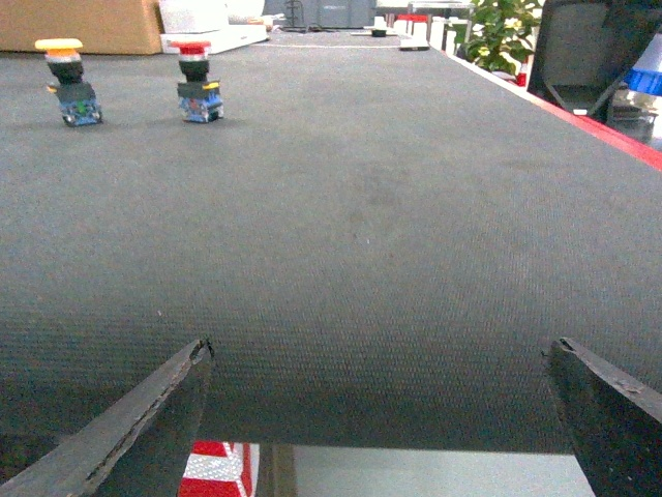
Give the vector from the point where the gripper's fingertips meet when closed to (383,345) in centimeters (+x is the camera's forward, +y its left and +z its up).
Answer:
(8.0, -1.0, -1.5)

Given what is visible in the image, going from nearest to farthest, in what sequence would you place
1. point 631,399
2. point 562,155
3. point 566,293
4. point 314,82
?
point 631,399, point 566,293, point 562,155, point 314,82

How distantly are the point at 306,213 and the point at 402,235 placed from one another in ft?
0.203

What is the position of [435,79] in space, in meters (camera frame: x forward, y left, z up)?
(0.752, -0.177, 0.324)

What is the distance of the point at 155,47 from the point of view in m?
1.060

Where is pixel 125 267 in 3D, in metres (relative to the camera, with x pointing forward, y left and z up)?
(0.209, 0.107, -0.005)

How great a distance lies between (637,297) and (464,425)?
10.5 centimetres

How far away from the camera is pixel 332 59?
100.9 centimetres

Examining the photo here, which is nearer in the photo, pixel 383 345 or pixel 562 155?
pixel 383 345

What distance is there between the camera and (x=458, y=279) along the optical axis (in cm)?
20.5

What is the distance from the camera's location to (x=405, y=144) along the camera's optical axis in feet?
1.270

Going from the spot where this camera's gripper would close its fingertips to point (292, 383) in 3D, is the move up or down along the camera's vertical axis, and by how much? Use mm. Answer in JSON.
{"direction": "down", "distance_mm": 31}

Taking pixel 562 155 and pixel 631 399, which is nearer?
pixel 631 399

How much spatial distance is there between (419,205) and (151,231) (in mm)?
165

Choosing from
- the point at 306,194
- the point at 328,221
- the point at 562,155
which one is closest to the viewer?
the point at 328,221

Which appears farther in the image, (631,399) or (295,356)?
(295,356)

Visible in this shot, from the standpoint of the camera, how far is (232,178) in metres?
0.307

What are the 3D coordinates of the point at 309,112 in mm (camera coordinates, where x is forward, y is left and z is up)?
(497, 34, 174)

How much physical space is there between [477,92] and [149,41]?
0.842 m

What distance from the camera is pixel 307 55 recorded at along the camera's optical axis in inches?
42.63

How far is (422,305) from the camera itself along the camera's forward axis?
193 millimetres

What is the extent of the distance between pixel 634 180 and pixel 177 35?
1103 millimetres

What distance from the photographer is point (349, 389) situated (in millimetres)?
175

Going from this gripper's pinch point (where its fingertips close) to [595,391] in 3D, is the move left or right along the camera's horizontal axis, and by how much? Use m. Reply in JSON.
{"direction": "right", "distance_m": 0.043}

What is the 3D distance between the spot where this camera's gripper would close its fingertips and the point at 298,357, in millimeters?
84

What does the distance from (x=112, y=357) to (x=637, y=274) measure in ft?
0.831

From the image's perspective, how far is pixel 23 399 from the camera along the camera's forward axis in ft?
0.600
